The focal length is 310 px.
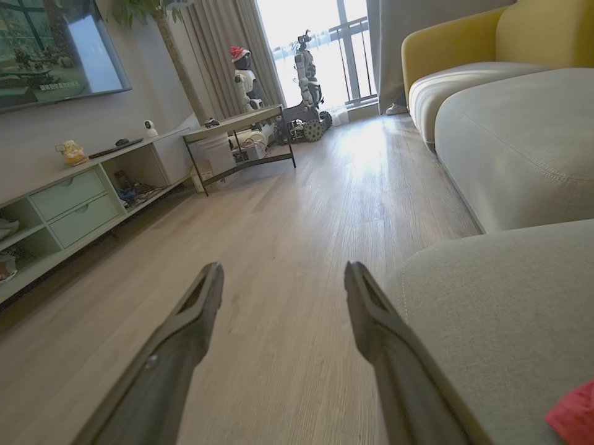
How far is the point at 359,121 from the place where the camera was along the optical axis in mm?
3262

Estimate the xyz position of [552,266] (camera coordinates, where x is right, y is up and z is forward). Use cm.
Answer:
(24.3, -4.2, 30.1)

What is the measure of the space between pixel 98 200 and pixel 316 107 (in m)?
2.271

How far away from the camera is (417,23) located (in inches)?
107.11

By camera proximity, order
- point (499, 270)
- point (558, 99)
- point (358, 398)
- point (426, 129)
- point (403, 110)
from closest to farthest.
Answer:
point (499, 270)
point (358, 398)
point (558, 99)
point (426, 129)
point (403, 110)

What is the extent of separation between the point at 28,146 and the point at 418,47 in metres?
2.686

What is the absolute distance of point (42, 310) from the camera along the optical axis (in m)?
1.319

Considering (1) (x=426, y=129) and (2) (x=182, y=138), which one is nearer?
(1) (x=426, y=129)

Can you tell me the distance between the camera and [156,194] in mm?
2030

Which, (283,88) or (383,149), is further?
(283,88)

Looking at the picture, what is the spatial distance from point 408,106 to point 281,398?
2.625 metres

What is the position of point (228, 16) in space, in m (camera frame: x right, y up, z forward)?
(-0.726, 2.167, 3.166)

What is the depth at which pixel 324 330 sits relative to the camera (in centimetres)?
78.8

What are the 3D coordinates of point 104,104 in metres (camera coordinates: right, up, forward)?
(-1.388, 0.853, 2.131)

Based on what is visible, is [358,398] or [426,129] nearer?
[358,398]

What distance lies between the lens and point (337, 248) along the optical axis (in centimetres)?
113.2

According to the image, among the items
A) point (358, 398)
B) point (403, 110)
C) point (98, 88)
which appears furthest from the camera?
point (403, 110)

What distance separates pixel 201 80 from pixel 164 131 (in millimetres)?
846

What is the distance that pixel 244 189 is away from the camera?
7.135ft

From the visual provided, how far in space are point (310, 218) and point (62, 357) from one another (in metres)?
1.071

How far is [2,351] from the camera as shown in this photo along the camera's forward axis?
1.096m

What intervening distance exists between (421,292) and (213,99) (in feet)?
11.767

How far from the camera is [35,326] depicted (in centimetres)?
121.0
